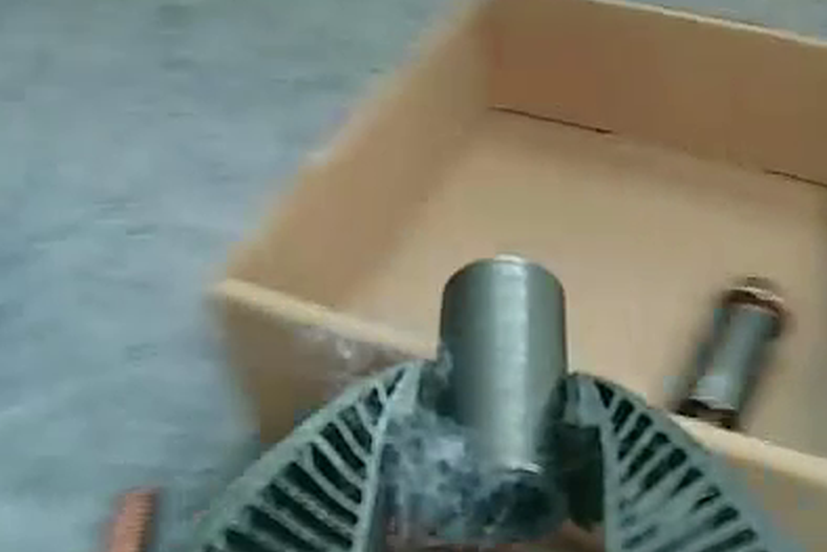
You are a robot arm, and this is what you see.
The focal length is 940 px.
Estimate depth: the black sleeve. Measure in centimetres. 12.1 cm
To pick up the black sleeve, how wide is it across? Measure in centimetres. 1.4 cm
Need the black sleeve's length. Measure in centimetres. 3.6 cm
